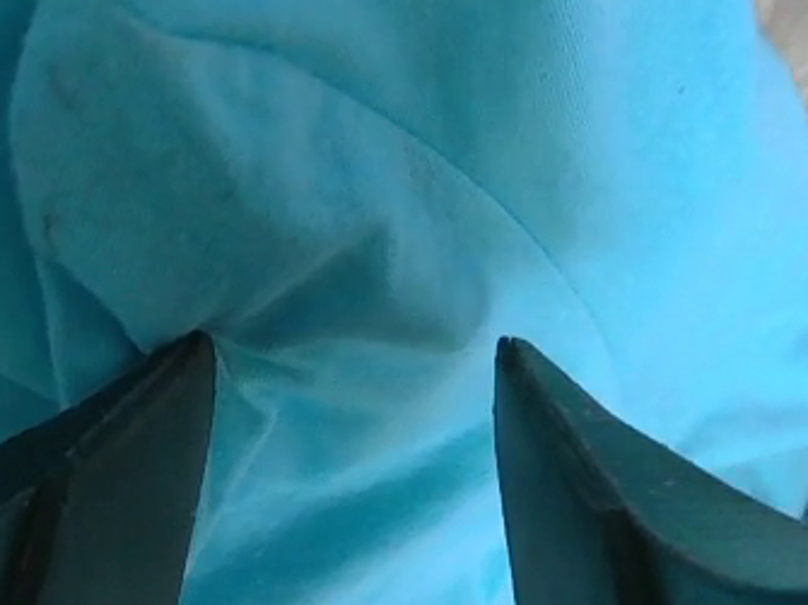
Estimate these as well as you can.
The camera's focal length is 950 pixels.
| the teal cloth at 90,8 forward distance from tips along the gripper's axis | 10 millimetres |
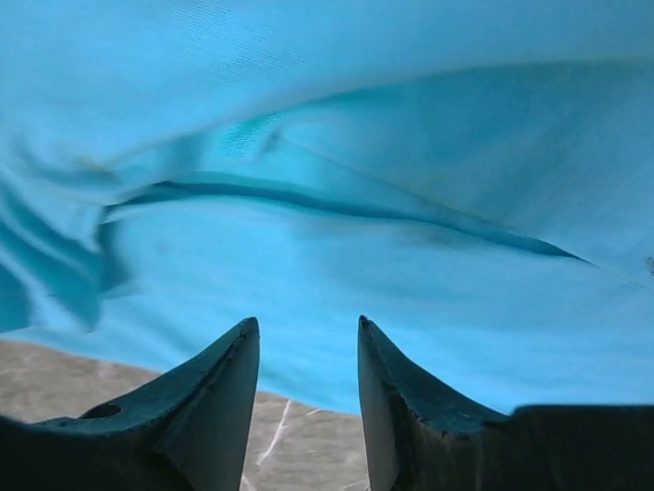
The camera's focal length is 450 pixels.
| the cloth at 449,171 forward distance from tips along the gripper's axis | 40 millimetres |
